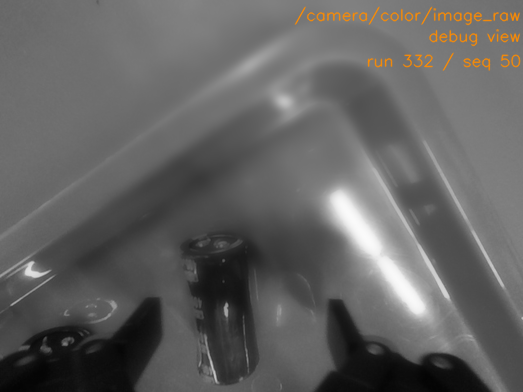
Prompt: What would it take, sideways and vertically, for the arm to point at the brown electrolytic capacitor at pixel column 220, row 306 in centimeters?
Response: left by 1 cm / up by 2 cm

